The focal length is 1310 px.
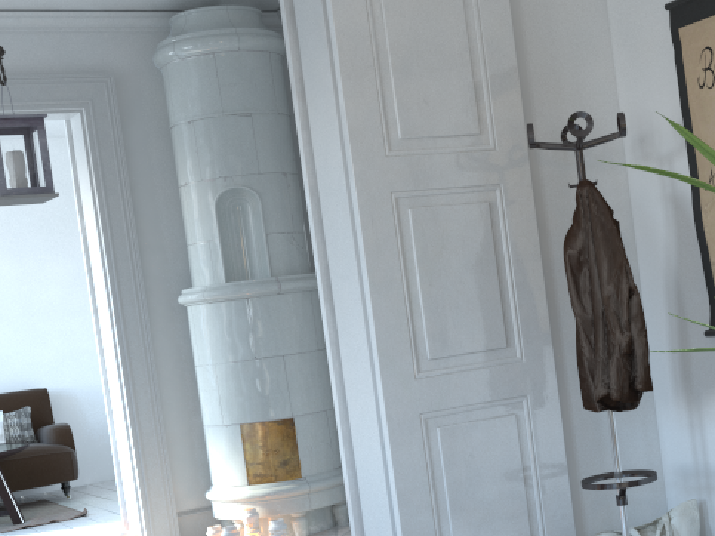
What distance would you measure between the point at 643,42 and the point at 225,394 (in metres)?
3.06

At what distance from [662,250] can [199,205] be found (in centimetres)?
292

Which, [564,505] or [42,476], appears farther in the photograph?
[42,476]

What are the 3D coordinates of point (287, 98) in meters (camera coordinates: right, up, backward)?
(-0.38, 0.94, -7.54)

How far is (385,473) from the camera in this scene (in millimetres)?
4256

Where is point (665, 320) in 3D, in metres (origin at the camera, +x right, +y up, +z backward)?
(1.11, -0.19, -4.64)

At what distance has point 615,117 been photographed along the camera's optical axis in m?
4.76

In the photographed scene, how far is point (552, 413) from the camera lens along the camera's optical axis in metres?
4.45

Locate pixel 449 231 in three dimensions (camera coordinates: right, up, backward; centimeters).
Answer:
(30, 12, -433)

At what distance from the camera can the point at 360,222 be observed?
165 inches

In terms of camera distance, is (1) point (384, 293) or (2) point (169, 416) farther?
(2) point (169, 416)

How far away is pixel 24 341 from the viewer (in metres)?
10.8

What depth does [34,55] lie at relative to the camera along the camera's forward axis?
697 centimetres

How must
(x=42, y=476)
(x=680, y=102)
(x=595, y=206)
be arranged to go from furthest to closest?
(x=42, y=476)
(x=680, y=102)
(x=595, y=206)

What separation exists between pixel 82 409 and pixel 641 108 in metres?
7.23

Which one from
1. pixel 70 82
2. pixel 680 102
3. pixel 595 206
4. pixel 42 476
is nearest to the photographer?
pixel 595 206

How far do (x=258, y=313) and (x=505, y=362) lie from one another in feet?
8.26

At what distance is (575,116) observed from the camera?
413 centimetres

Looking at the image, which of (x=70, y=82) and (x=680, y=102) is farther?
(x=70, y=82)

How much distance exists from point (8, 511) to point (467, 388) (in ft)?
17.9

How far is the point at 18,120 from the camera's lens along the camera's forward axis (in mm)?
5224

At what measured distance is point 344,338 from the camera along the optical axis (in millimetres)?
4423

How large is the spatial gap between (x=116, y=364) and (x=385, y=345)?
311cm
